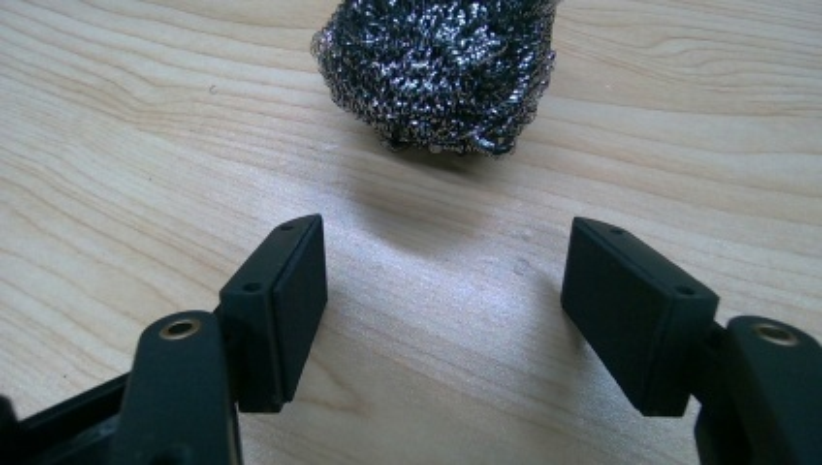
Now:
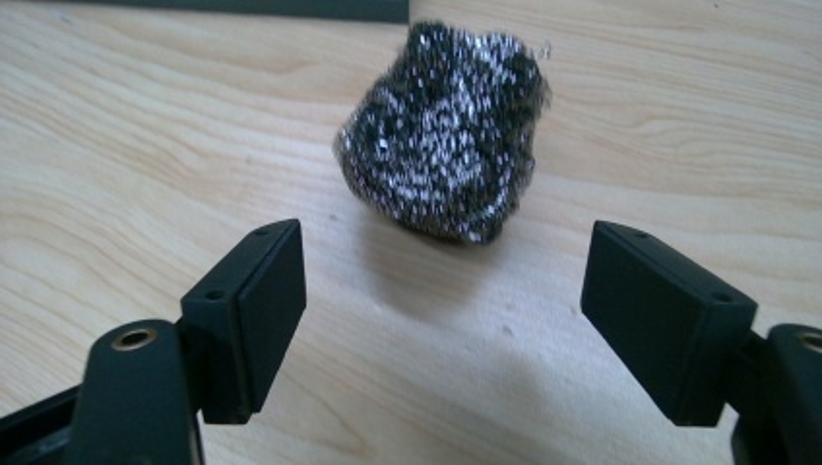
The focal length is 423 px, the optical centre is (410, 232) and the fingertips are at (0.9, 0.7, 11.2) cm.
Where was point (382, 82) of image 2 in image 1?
out of view
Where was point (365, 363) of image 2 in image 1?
[358, 307]
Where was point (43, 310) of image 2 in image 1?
out of view
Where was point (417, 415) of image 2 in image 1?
[421, 363]
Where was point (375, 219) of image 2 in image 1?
[364, 148]
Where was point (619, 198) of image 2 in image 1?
[639, 120]
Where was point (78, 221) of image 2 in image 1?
[2, 160]
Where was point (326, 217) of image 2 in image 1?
[306, 148]
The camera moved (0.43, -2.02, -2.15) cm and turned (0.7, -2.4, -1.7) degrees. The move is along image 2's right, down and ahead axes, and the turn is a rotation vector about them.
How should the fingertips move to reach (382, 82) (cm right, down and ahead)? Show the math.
Same point in image 1: out of view, so can't triangulate
Depth by eye: about 12.4 cm
Right of the camera = (x - centre x) * depth / focal length = (382 - 410) * 12.4 / 423 = -0.8 cm
Down from the camera = (y - centre y) * depth / focal length = (82 - 232) * 12.4 / 423 = -4.4 cm
From the fingertips = (right, down, depth) - fingertips = (-0.8, -4.4, 12.4) - (0.9, 0.7, 11.2) = (-1.7, -5.1, 1.2) cm
Would closing now pinch that exact spot? no
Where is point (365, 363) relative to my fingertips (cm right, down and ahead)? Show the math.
Same point in image 1: (358, 307)
Lens distortion: small
Without the rotation = (358, 307) rotated by (-0.7, 2.4, 1.7) degrees = (374, 311)
Parallax in y = 311 - 363 = -52 px
Pixels from centre = 311 - 232 = 79 px
Depth = (focal length * move down - pixels from centre * move ahead) / parallax = (423 * (-2.02) - 79 * (-2.15)) / (-52) = (-854.46 - (-169.85)) / (-52) = -684.61 / (-52) = 13.2 cm
Right of the camera = (x - centre x) * depth / focal length = (365 - 410) * 13.2 / 423 = -1.4 cm
Down from the camera = (y - centre y) * depth / focal length = (363 - 232) * 13.2 / 423 = 4.1 cm
From the fingertips = (right, down, depth) - fingertips = (-1.4, 4.1, 13.2) - (0.9, 0.7, 11.2) = (-2.3, 3.4, 2.0) cm
Would closing now pinch that exact spot? no
